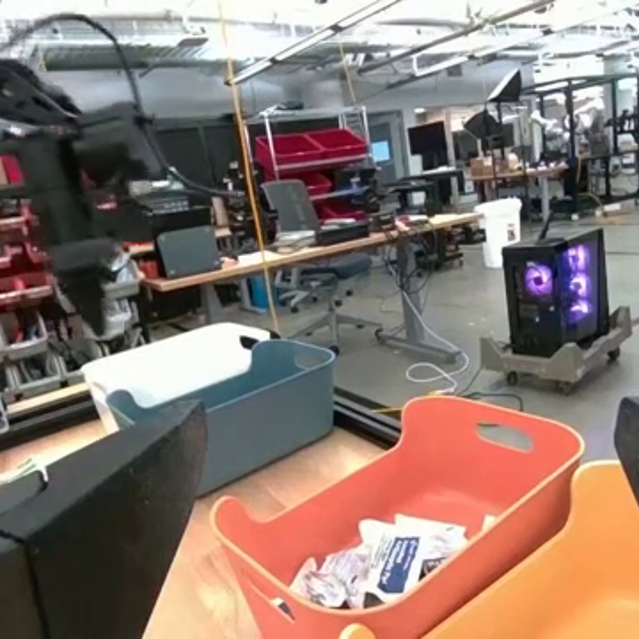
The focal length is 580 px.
do i go right to grab the orange bin at [455, 478]? Answer: yes
As seen by the hand camera, should the hand move up or down to line up on the orange bin at [455, 478]? Answer: Head down to aim at the orange bin at [455, 478].
How far in the gripper's pointing direction does the orange bin at [455, 478] lie beyond the fingertips? Answer: The orange bin at [455, 478] is 27.4cm ahead.
